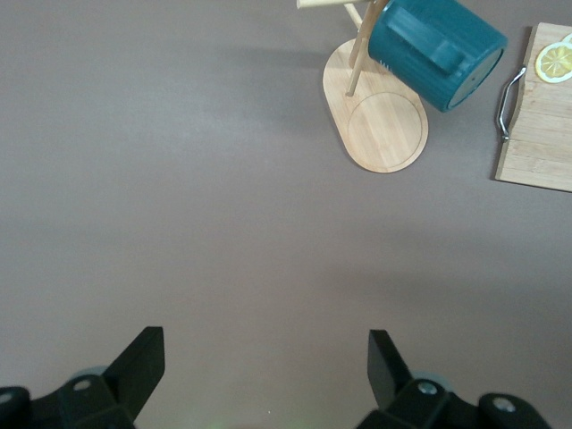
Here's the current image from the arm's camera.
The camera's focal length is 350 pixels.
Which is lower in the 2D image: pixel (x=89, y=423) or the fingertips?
pixel (x=89, y=423)
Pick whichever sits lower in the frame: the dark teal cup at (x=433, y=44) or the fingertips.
the fingertips
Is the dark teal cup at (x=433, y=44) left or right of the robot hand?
right
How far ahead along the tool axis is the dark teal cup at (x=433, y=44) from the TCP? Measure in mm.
138 mm
